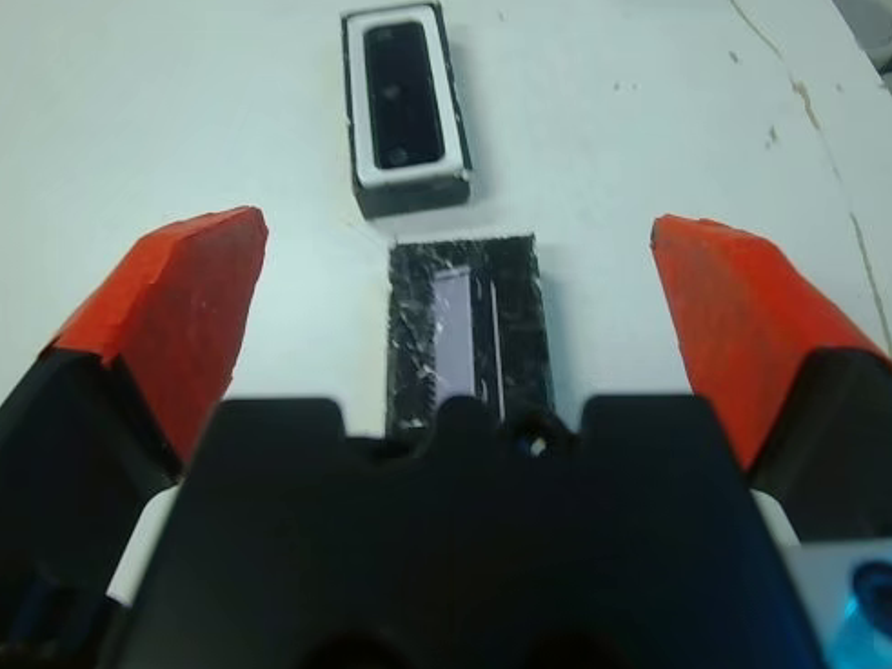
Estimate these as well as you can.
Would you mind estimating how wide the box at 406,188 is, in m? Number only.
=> 0.050
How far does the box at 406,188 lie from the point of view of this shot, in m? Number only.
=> 0.238
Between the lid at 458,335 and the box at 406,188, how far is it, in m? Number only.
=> 0.080
